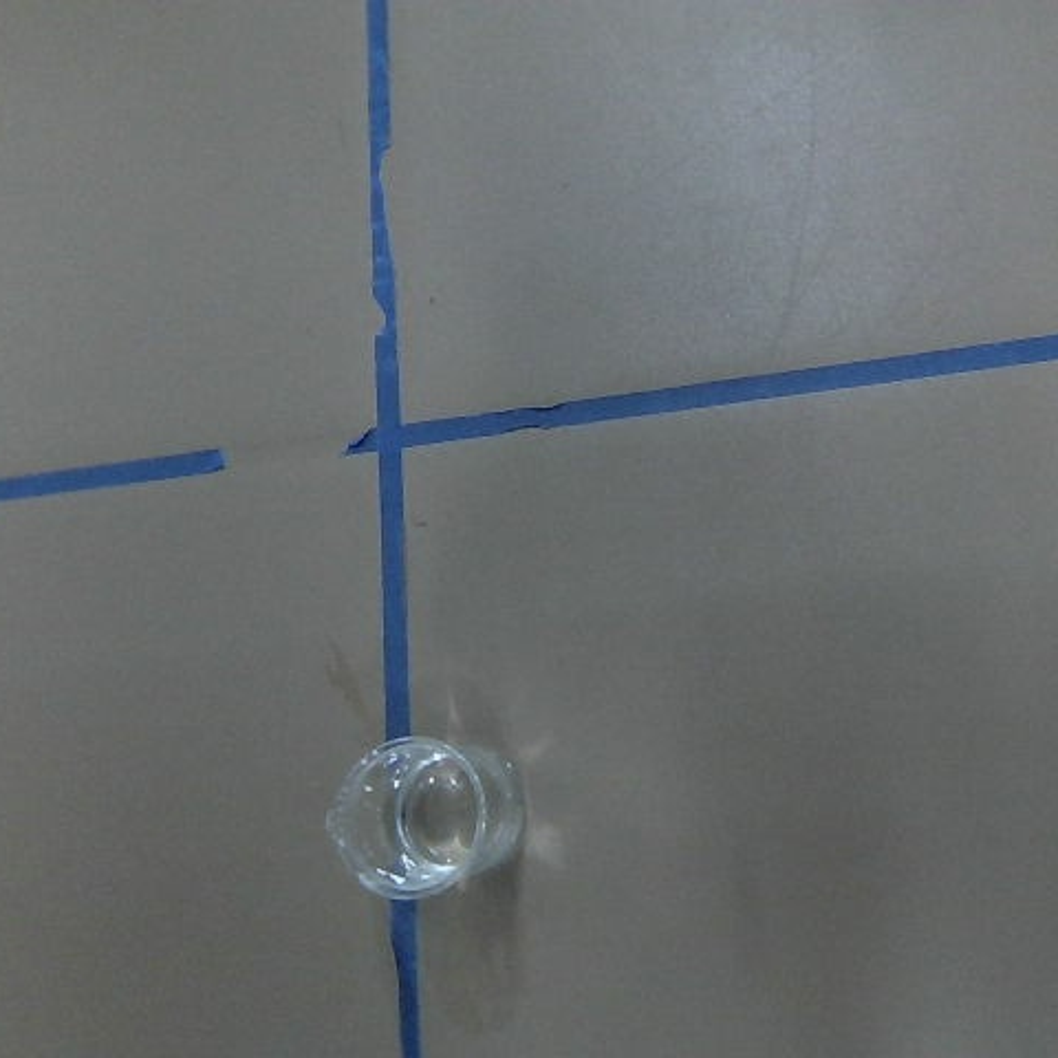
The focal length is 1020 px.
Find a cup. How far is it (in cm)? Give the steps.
Position in the image: (424, 816)
Edge pixels: (340, 852), (515, 768)
Size in the image = sqrt((515 - 340)^2 + (852 - 768)^2) = 194 px
Actual size: about 7.1 cm
Distance = focal length * actual size / size in the image = 1020 * 7.1 / 194 = 37.3 cm
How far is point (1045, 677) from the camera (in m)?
0.367
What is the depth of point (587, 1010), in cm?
36.1
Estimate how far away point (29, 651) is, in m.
0.413
